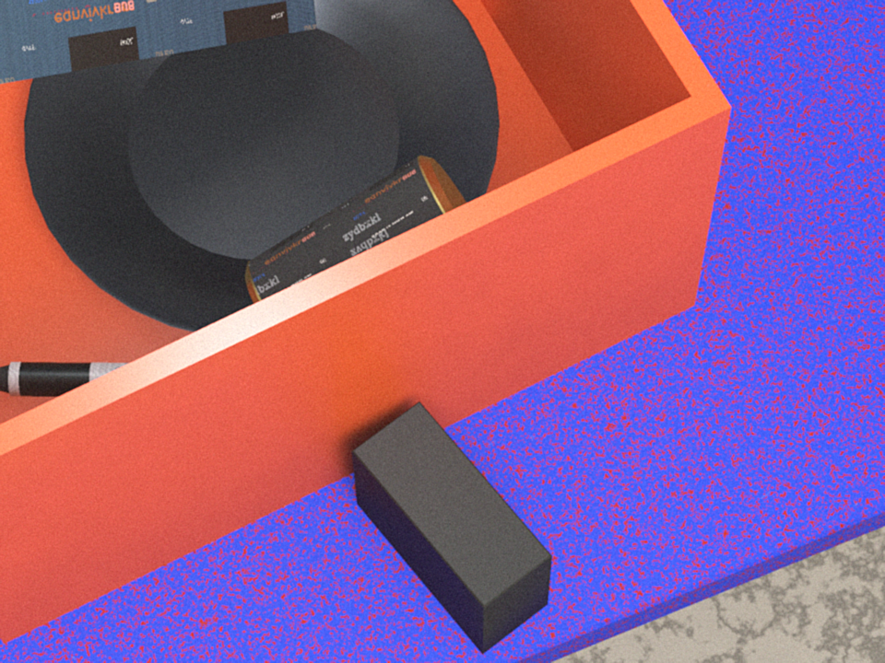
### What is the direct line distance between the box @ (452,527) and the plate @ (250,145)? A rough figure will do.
0.3m.

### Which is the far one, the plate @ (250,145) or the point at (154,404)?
The plate @ (250,145).

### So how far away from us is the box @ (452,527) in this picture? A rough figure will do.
1.4m.

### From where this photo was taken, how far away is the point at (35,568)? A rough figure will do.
1.3m.

